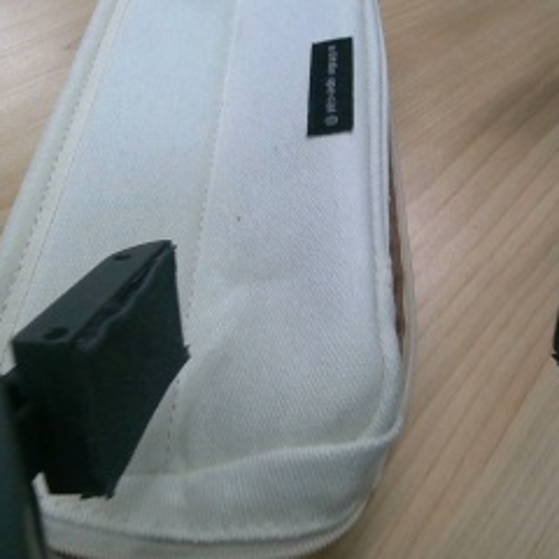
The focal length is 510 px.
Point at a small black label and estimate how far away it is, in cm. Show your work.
Position in the image: (331, 64)
Opposite edges: (310, 87), (352, 87)
Size in pixels = 352 − 310 = 42 px
Actual size ≈ 1.5 cm
Depth = focal length × actual size / size in pixels = 510 × 1.5 / 42 = 18.2 cm
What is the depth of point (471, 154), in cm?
21.6
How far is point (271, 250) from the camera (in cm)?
14.9
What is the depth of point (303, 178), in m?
0.160
